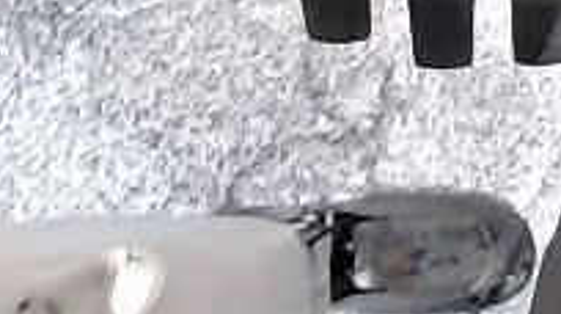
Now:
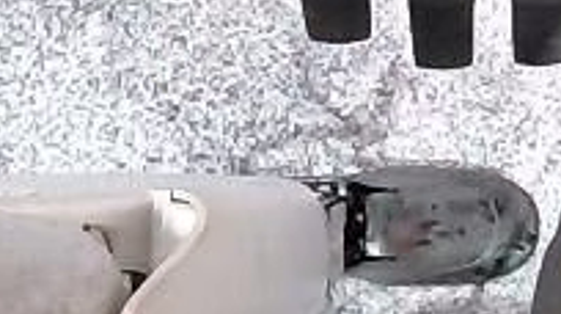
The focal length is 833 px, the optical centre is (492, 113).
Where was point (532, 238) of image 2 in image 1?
[527, 264]
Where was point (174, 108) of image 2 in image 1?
[156, 136]
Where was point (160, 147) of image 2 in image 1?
[143, 176]
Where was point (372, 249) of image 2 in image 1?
[360, 280]
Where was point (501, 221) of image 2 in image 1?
[496, 248]
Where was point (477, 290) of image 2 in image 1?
out of view
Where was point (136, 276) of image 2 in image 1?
out of view
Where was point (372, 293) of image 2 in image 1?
out of view
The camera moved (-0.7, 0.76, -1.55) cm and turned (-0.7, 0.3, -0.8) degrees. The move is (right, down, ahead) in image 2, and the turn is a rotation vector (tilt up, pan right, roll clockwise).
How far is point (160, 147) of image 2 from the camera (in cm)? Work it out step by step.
Same point in image 1: (143, 176)
Lens distortion: small
Corrected for the turn = (143, 176) rotated by (0.7, -0.3, 0.8) degrees = (137, 161)
Disparity in x = 137 - 160 = -23 px
Pixels from centre = 137 - 492 = -355 px
Depth = (focal length * move right - pixels from centre * move ahead) / disparity = (833 * (-0.7) - (-355) * (-1.55)) / (-23) = (-583.1 - 550.25) / (-23) = -1133.35 / (-23) = 49.3 cm
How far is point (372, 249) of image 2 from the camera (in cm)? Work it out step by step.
Same point in image 1: (360, 280)
Lens distortion: small
Corrected for the turn = (360, 280) rotated by (0.7, -0.3, 0.8) degrees = (354, 268)
Disparity in y = 268 - 249 = 19 px
Pixels from centre = 268 - 113 = 155 px
Depth = (focal length * move down - pixels from centre * move ahead) / disparity = (833 * 0.76 - 155 * (-1.55)) / 19 = (633.08 - (-240.25)) / 19 = 873.33 / 19 = 46.0 cm
